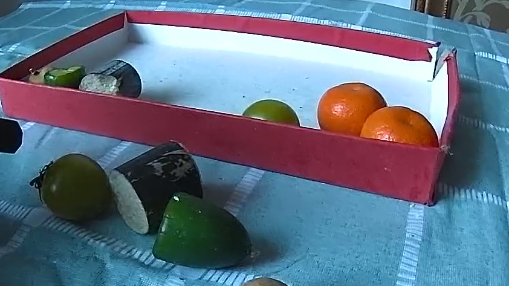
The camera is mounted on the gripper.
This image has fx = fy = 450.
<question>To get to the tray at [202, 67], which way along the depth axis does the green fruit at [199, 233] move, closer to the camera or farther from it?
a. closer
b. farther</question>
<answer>b</answer>
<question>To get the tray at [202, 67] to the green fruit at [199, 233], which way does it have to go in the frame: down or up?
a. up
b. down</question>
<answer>b</answer>
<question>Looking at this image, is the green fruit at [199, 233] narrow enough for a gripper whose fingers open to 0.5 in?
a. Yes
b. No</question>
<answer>b</answer>
